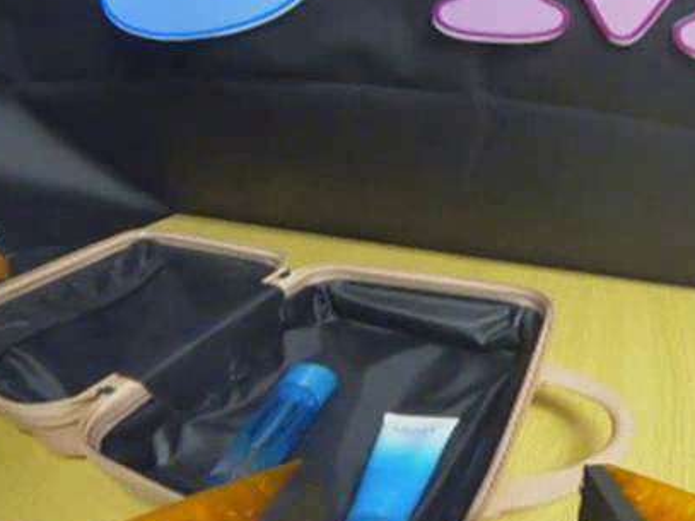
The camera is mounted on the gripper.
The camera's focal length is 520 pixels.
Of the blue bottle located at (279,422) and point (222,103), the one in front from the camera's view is the blue bottle located at (279,422).
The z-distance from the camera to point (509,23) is three hundred eighty-five millimetres.
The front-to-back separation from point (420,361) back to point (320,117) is one hundred thirty-one millimetres.
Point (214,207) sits six hundred fifty-four millimetres from the camera.
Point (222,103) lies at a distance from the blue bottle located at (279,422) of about four hundred three millimetres.
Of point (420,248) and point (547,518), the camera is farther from point (420,248).
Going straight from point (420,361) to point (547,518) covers one hundred sixty-six millimetres.
